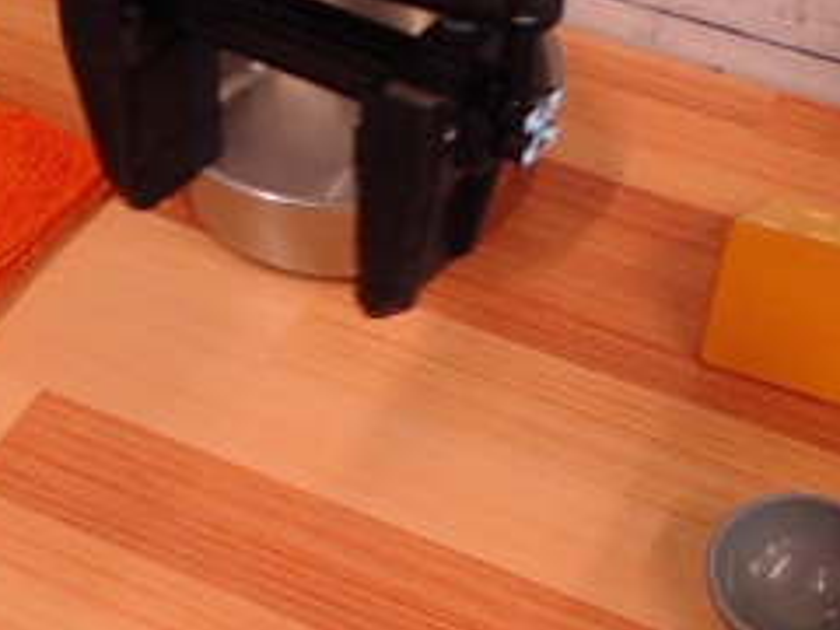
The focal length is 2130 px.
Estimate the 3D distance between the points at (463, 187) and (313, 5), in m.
0.042
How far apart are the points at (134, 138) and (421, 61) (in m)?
0.067
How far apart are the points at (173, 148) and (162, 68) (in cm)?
1.9
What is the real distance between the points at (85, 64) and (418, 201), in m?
0.070
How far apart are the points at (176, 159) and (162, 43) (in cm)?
2.7
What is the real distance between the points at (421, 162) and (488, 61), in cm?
1.9
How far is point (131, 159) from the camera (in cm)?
38.4
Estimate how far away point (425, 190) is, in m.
0.342
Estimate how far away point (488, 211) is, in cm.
37.1
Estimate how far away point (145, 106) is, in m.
0.380
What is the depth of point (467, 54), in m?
0.333
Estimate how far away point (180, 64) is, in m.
0.384
